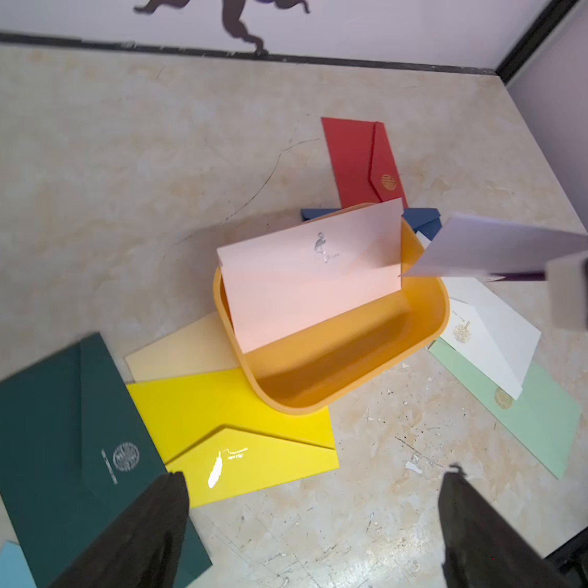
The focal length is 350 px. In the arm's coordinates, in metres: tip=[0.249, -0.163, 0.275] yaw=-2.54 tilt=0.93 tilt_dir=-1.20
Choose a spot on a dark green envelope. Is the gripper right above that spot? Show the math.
Dark green envelope: at (74, 460)
Where the gripper would land: (225, 475)
Offset right in the picture ~ -0.127 m
Offset up in the picture ~ 0.012 m
Picture right, in the arm's axes = (cos(yaw), sin(yaw)) = (cos(-2.54), sin(-2.54)) = (-0.824, -0.566)
Picture up, in the arm's axes = (-sin(yaw), cos(yaw)) = (0.566, -0.824)
Move = offset right * picture right + offset up * picture up = -0.127 * (-0.824, -0.566) + 0.012 * (0.566, -0.824) = (0.111, 0.062) m
Goal = tip + move = (0.249, -0.163) + (0.111, 0.062) = (0.360, -0.101) m
Length of the move = sqrt(0.111**2 + 0.062**2) = 0.127 m
Lined up (within 0.02 m)? 0.127 >= 0.02, so no
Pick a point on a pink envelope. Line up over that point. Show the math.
Pink envelope: at (305, 273)
Where the gripper would land: (225, 475)
Offset right in the picture ~ 0.060 m
Offset up in the picture ~ 0.174 m
Picture right, in the arm's axes = (cos(yaw), sin(yaw)) = (cos(-2.54), sin(-2.54)) = (-0.824, -0.566)
Picture up, in the arm's axes = (-sin(yaw), cos(yaw)) = (0.566, -0.824)
Move = offset right * picture right + offset up * picture up = 0.060 * (-0.824, -0.566) + 0.174 * (0.566, -0.824) = (0.049, -0.177) m
Goal = tip + move = (0.249, -0.163) + (0.049, -0.177) = (0.298, -0.340) m
Length of the move = sqrt(0.049**2 + (-0.177)**2) = 0.184 m
Lined up before moving (within 0.02 m)? 0.184 >= 0.02, so no
